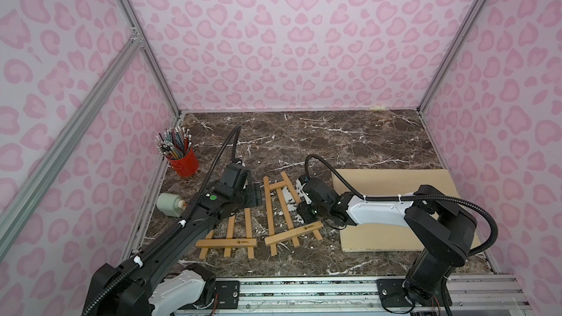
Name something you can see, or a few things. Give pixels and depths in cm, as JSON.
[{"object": "white glue bottle", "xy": [167, 203], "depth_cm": 83.8}, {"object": "aluminium base rail", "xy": [302, 296], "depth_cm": 76.2}, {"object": "red metal bucket", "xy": [186, 166], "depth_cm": 96.1}, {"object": "coloured pencils bundle", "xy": [175, 143], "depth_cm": 97.3}]
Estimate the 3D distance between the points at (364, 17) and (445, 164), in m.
0.696
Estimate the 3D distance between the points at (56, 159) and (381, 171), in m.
1.004
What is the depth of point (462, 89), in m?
1.003
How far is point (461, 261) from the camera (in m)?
0.450
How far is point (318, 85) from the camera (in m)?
1.169
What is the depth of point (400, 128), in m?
1.165
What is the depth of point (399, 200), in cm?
52.7
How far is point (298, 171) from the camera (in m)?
1.023
